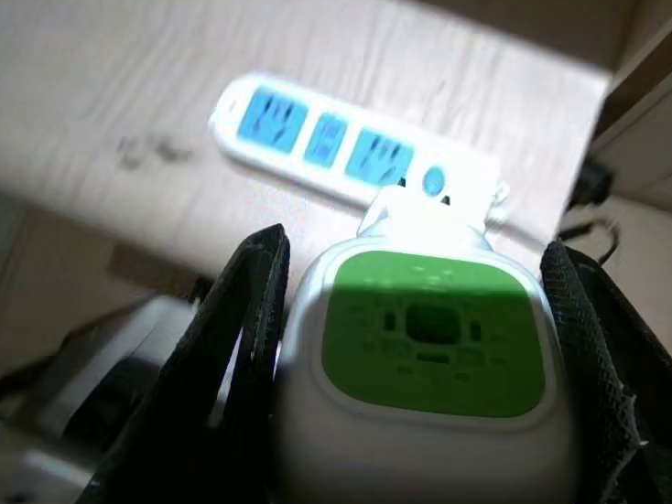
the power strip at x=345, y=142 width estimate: 2.2 inches
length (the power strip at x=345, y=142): 6.8 inches
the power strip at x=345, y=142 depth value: 13.5 inches
